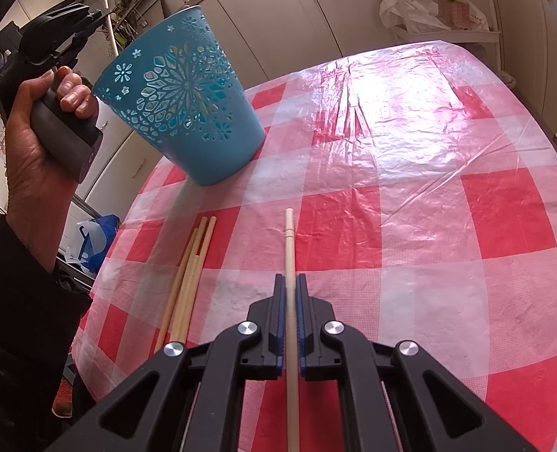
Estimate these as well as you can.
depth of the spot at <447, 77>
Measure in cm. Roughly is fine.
16 cm.
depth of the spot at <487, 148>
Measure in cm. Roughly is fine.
11 cm.
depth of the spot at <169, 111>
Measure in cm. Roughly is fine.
16 cm.
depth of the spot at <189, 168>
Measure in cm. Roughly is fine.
22 cm.
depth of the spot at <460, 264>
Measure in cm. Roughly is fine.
9 cm.
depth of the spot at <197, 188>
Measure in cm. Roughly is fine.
25 cm.
